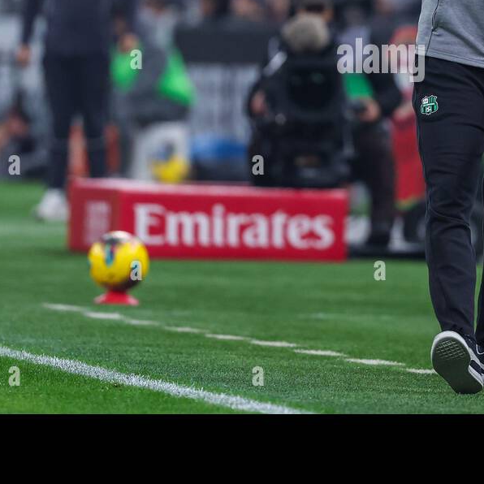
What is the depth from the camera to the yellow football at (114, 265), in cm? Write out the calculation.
Edges: (88, 260), (149, 260)
Physical size across the line of sight ~ 28.8 cm
Apparent size = 149 - 88 = 61 px
Focal length ~ 2130 px
Distance = focal length * physical size / apparent size = 2130 * 28.8 / 61 = 1005.6 cm
